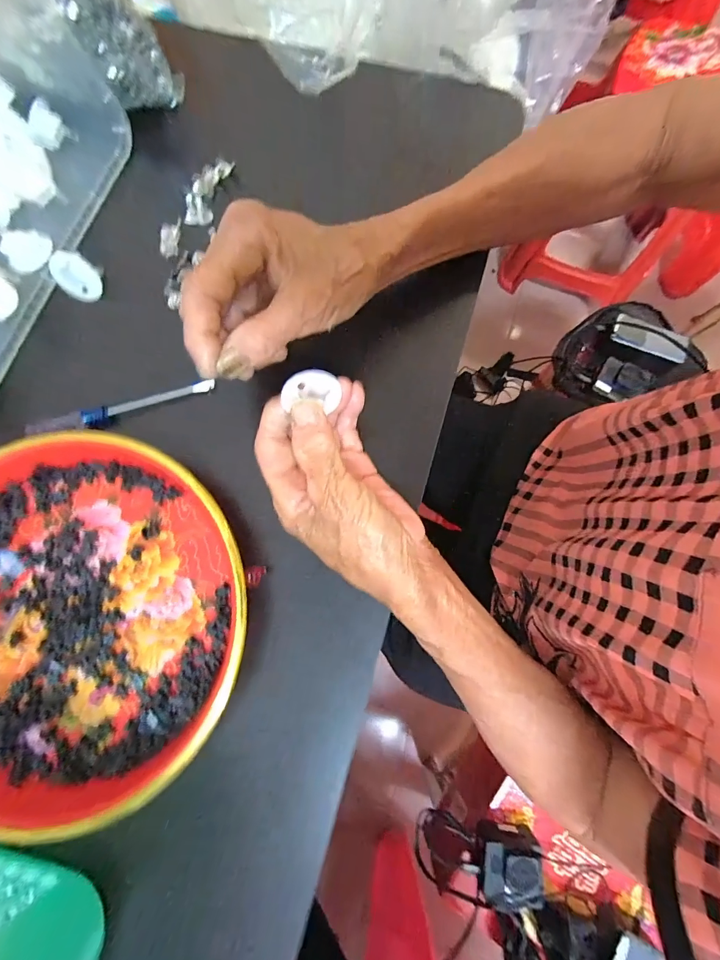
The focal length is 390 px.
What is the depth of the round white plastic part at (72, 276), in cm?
28.5
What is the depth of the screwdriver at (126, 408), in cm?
27.3
